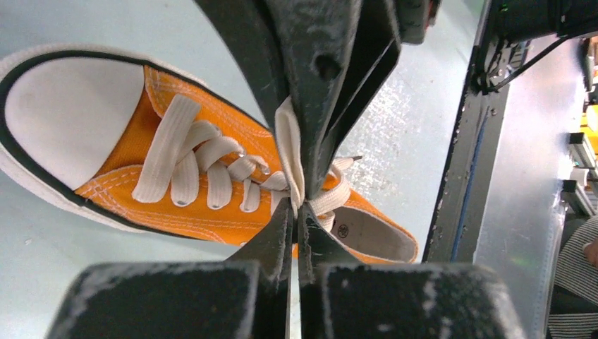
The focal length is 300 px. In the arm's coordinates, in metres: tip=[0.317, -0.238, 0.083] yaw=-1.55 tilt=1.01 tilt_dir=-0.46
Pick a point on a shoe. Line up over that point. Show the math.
Shoe: pixel (127, 145)
Spot straight below the gripper: (232, 192)
Gap right in the image: about -0.068 m
Gap up in the image: about 0.029 m
Image right, in the arm's axes = (cos(yaw), sin(yaw)) = (cos(-1.55), sin(-1.55)) = (0.021, -1.000)
Image up, in the arm's axes = (-sin(yaw), cos(yaw)) = (1.000, 0.021)
Move = gap right * image right + gap up * image up = -0.068 * (0.021, -1.000) + 0.029 * (1.000, 0.021) = (0.028, 0.069) m
Goal = tip + move = (0.317, -0.238) + (0.028, 0.069) = (0.345, -0.169) m
Length of the move = sqrt(0.028^2 + 0.069^2) = 0.074 m
Lined up to begin with (within 0.02 m)? 0.074 >= 0.02, so no
